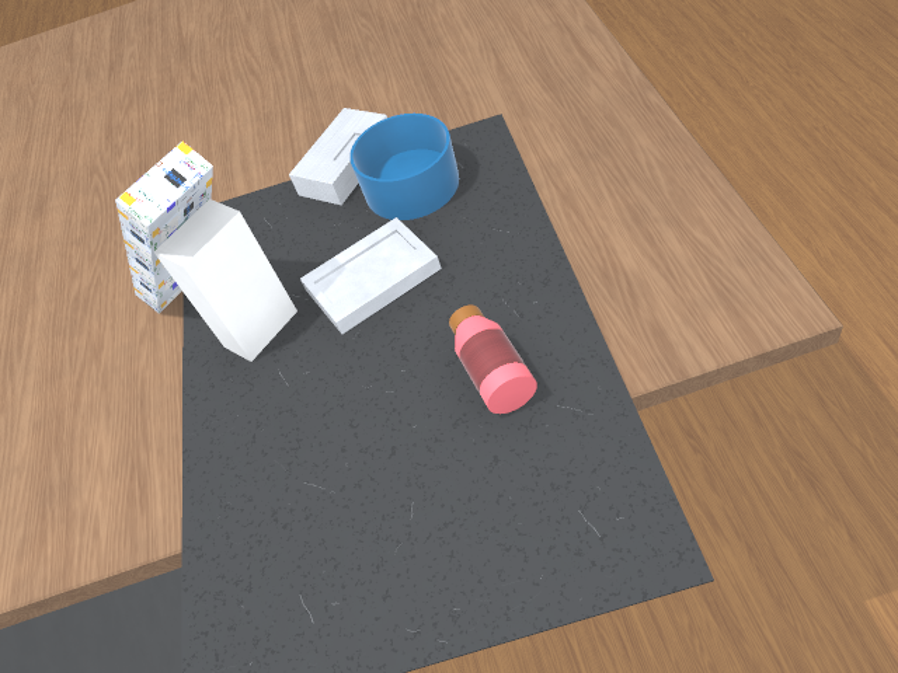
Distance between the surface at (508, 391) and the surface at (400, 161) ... 344mm
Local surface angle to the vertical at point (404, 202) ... 1°
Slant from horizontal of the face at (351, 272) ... 1°
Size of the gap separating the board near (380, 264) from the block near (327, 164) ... 81mm
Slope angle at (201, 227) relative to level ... 0°
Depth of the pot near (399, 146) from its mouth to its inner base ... 45mm
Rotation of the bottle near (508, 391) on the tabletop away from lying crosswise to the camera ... 66°
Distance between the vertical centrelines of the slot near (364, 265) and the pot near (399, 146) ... 131mm
